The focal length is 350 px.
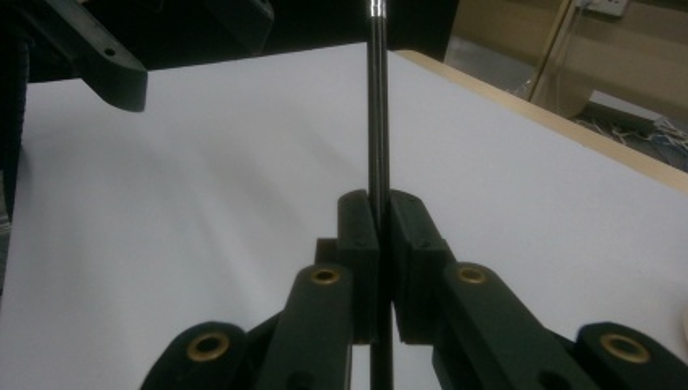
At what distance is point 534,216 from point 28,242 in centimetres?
37.3

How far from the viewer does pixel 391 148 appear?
35.6 centimetres

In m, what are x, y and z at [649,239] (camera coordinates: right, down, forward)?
(0.240, 0.035, 0.274)

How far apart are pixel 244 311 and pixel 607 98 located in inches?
73.25

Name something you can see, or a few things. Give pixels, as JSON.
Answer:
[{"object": "rod", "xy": [377, 104]}]

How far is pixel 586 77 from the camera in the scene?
4.111ft

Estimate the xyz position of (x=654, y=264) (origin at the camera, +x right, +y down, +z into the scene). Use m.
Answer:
(0.226, 0.050, 0.254)

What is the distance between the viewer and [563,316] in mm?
217

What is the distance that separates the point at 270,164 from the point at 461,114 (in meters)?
0.24

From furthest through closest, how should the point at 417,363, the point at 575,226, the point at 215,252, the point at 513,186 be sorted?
1. the point at 513,186
2. the point at 575,226
3. the point at 215,252
4. the point at 417,363

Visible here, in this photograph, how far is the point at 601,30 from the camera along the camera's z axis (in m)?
1.17

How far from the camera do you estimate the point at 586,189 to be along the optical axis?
0.32m

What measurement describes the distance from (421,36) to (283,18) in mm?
529

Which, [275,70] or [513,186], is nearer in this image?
[513,186]

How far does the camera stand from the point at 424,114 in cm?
41.6

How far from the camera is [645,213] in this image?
0.30 meters

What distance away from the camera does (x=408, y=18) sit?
3.344 ft

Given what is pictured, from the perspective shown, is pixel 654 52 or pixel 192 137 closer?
pixel 192 137
